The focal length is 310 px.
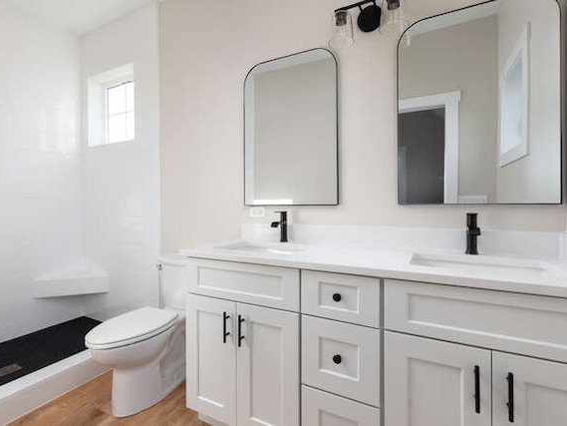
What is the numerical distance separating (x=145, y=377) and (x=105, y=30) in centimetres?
270

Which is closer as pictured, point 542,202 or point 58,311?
point 542,202

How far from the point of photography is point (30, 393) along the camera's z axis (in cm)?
160

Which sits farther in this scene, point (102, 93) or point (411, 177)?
point (102, 93)

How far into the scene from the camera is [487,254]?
1.34m

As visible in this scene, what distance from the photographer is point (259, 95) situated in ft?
6.24

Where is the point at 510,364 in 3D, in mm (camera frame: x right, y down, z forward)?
(658, 439, 900)

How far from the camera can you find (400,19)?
144 centimetres

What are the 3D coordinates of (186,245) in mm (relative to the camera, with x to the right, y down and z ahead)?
(-694, 236, 2177)

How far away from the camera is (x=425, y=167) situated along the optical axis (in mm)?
1483

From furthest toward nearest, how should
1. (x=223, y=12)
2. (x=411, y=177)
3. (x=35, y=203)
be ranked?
(x=35, y=203) > (x=223, y=12) > (x=411, y=177)

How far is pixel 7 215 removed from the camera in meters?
2.25

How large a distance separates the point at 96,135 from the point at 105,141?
0.09 meters

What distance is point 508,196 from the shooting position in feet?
4.36

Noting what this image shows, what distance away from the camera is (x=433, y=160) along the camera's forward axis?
4.82 ft

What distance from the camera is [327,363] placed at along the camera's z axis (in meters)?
1.17

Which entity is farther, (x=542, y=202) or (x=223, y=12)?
(x=223, y=12)

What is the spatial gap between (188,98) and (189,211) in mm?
798

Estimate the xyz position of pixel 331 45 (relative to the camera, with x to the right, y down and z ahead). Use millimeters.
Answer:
(260, -911, 1671)

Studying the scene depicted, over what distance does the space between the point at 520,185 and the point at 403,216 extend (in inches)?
19.0

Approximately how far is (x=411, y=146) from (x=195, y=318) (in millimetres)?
1346

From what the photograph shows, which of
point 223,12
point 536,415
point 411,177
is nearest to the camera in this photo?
point 536,415

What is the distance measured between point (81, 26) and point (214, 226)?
7.03 feet
